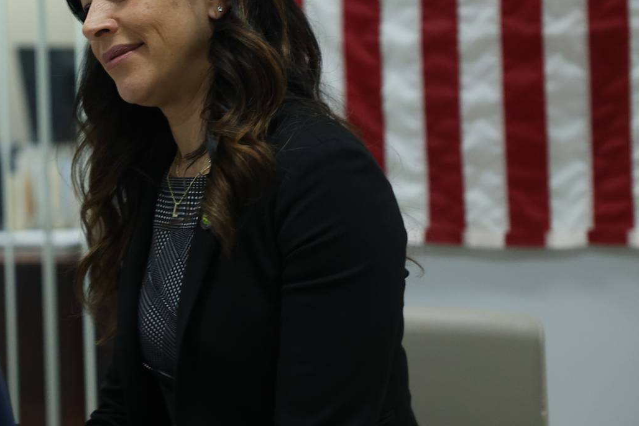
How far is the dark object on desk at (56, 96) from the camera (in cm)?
470.1
